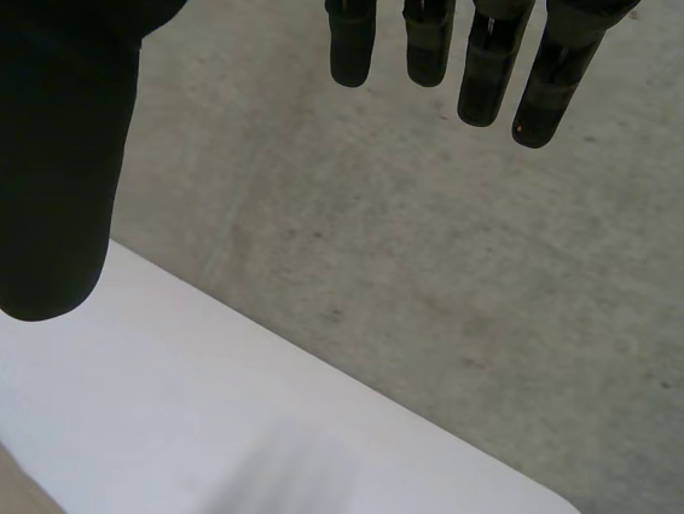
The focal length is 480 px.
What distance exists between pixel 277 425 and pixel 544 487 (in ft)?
1.371

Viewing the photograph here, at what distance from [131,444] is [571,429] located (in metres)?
0.567

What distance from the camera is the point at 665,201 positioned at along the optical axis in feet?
1.954

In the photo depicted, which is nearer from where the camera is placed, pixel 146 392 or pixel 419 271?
pixel 146 392

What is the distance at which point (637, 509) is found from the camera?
0.659 metres

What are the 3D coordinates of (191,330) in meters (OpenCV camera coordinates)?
(-0.198, 0.097, 0.623)

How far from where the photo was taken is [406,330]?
68.8 cm

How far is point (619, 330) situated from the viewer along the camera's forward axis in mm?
630

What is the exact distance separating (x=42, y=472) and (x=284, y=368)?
33.8 cm

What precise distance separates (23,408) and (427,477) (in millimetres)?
425

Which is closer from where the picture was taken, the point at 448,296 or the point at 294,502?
the point at 294,502

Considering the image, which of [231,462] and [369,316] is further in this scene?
[369,316]

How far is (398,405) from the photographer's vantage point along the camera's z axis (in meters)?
0.694

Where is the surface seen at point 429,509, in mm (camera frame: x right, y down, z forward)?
(93, 268, 506)

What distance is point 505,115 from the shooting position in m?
0.619

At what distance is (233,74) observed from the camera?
0.685 metres

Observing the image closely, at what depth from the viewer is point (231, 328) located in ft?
2.244

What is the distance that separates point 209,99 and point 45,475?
1.745ft

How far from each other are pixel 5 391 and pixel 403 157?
1.689 feet

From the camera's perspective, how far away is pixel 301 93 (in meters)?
0.670

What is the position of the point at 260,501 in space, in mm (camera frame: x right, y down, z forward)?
(-70, 211, 408)
